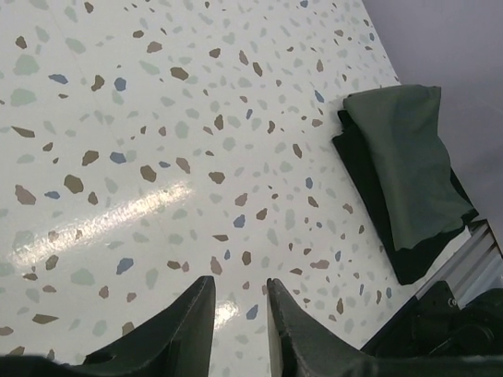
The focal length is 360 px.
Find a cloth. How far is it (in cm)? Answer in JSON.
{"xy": [396, 117], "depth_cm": 51.4}
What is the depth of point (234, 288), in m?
0.394
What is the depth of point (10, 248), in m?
0.297
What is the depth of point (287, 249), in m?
0.439
